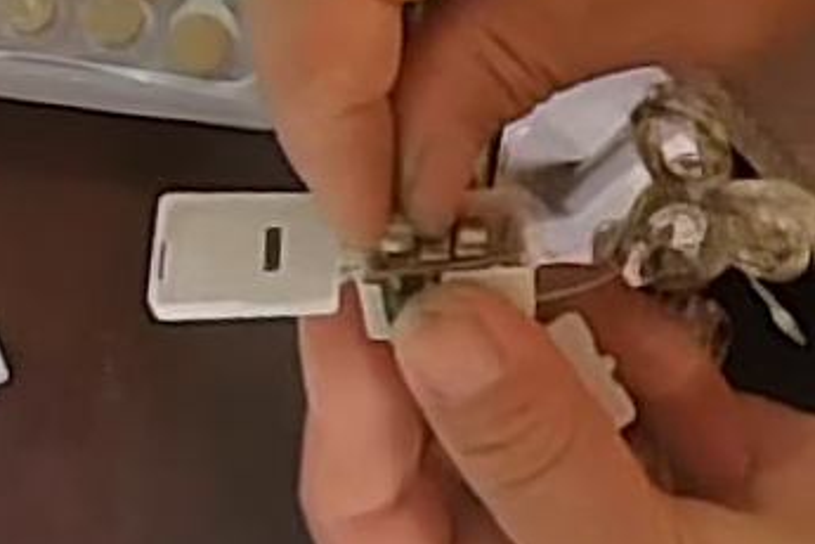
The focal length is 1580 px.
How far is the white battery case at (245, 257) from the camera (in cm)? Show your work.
Opposite edges: (149, 263), (343, 263)
Real span: about 2.8 cm
Span in pixels = 343 - 149 = 194 px
Depth = focal length * real span / span in pixels = 1580 * 2.8 / 194 = 22.8 cm
